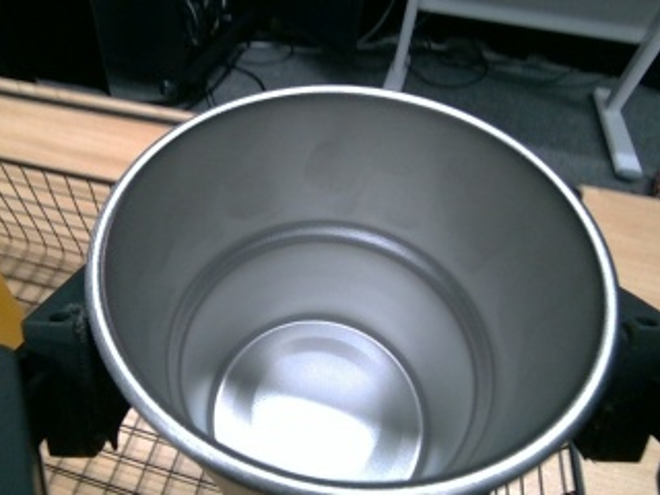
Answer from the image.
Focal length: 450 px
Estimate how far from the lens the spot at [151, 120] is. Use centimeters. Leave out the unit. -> 36.9
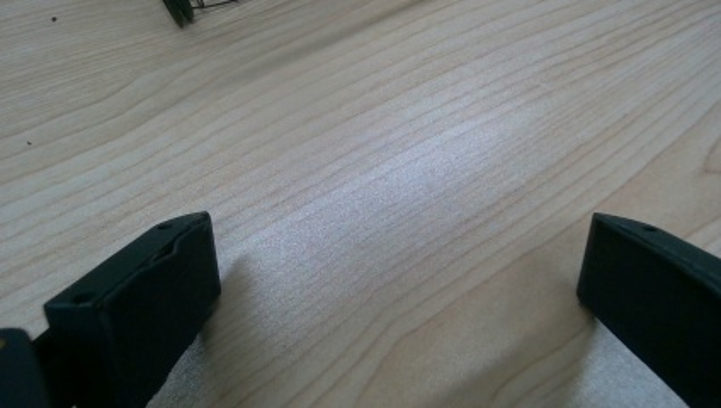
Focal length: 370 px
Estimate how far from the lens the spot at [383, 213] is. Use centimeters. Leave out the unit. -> 10.6
